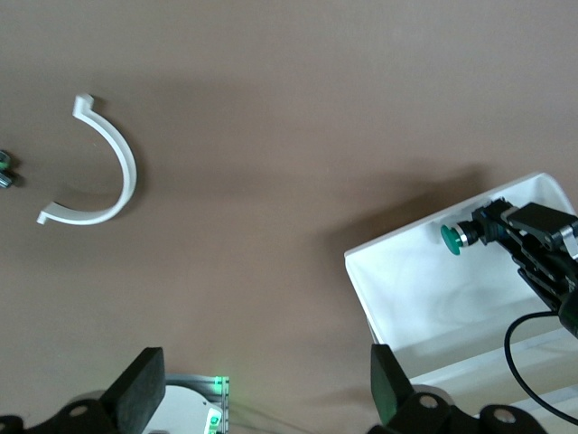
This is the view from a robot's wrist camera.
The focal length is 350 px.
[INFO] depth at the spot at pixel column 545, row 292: 14.1 in
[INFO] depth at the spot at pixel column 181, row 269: 21.5 in
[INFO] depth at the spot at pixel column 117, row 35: 15.7 in
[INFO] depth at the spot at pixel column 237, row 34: 15.7 in
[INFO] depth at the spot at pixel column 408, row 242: 18.3 in
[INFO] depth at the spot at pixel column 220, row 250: 20.9 in
